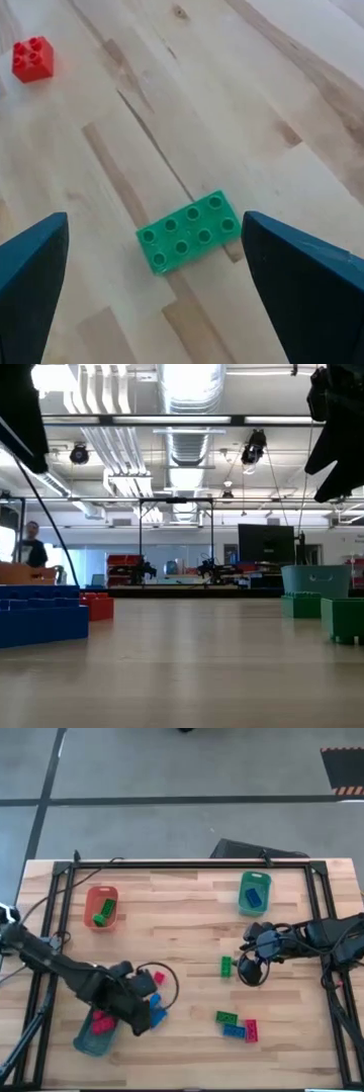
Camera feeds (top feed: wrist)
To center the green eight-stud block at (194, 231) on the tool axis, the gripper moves 29 millimeters to the right and 56 millimeters down.
